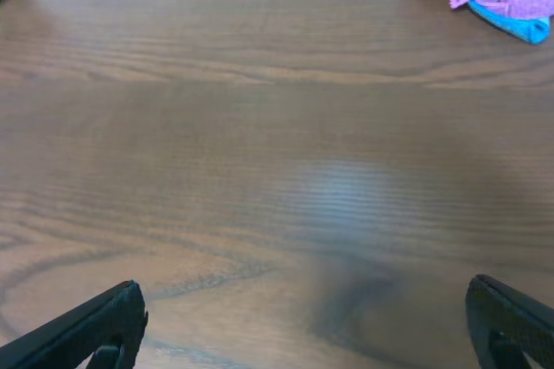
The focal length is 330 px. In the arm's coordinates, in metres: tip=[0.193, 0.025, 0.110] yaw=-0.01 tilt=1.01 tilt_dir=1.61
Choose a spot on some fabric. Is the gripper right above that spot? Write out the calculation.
Fabric: pixel (531, 31)
Where the gripper would land: (314, 355)
Gap right in the image ≈ 0.212 m
Gap up in the image ≈ 0.270 m
Image right, in the arm's axes = (cos(yaw), sin(yaw)) = (cos(-0.01), sin(-0.01)) = (1.000, -0.010)
Image up, in the arm's axes = (-sin(yaw), cos(yaw)) = (0.010, 1.000)
Move = gap right × image right + gap up × image up = 0.212 × (1.000, -0.010) + 0.270 × (0.010, 1.000) = (0.215, 0.268) m
New position = tip + move = (0.193, 0.025) + (0.215, 0.268) = (0.408, 0.293) m
Length of the move = √(0.215² + 0.268²) = 0.344 m
Lined up (within 0.02 m)? 0.344 ≥ 0.02, so no
